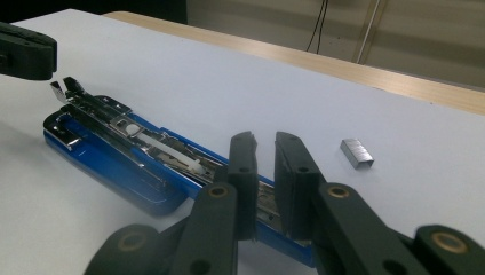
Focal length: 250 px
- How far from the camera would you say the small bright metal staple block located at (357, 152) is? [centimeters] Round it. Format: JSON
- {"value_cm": 18}
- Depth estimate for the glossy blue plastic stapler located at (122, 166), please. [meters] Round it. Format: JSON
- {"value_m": 0.16}
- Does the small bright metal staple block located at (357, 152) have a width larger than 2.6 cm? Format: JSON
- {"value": false}
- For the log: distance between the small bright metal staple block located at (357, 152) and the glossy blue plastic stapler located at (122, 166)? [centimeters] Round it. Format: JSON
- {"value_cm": 16}
